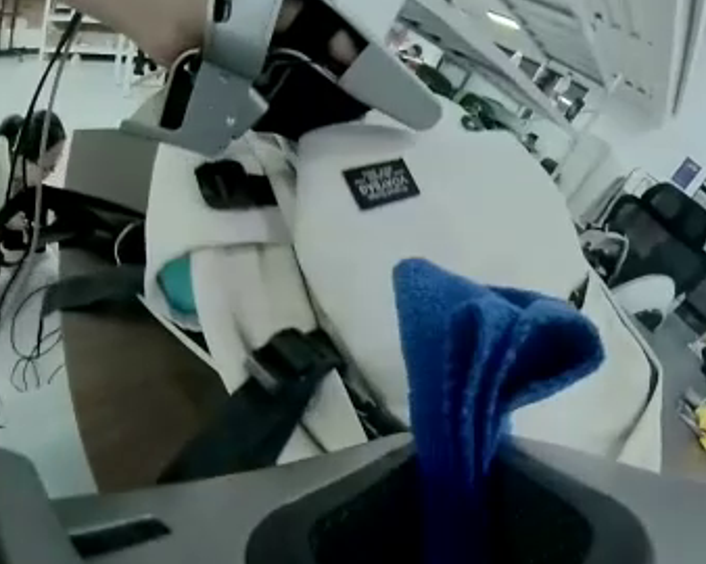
### How far is the spot at pixel (456, 473) to the cloth at pixel (481, 368) in meters?
About 0.030 m.

### Check which of the cloth at pixel (481, 368) and the spot at pixel (326, 326) is farther from the camera.
The spot at pixel (326, 326).

### Any idea how far the spot at pixel (326, 326) is from the spot at pixel (621, 257) in meters?
About 1.276 m.

### Tell me the distance from the viewpoint to the spot at pixel (383, 95). (Unit: meters)
About 0.164 m.

